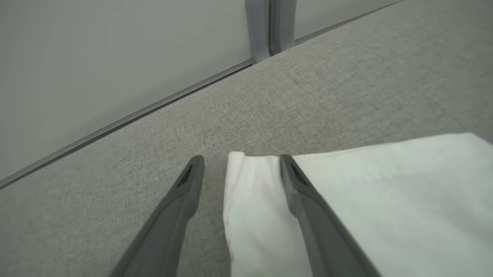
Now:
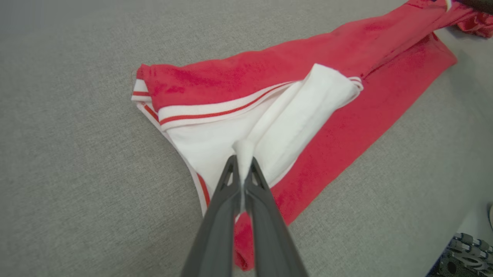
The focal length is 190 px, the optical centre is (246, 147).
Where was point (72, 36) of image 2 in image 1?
[69, 264]
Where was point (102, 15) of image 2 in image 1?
[123, 187]
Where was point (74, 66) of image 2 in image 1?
out of view
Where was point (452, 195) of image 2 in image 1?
out of view
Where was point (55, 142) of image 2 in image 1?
out of view
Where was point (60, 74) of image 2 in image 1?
out of view
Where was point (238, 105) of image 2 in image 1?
out of view
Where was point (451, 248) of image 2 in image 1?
out of view
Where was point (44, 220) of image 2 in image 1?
out of view
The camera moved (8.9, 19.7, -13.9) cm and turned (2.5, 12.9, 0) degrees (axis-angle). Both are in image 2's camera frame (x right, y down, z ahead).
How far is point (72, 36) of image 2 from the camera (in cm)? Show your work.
Match in image 1: (69, 264)
Lens distortion: too large to triangulate
Estimated depth ≈ 20.8 cm
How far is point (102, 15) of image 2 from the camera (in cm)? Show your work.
Match in image 1: (123, 187)
Lens distortion: too large to triangulate
Estimated depth ≈ 22.8 cm
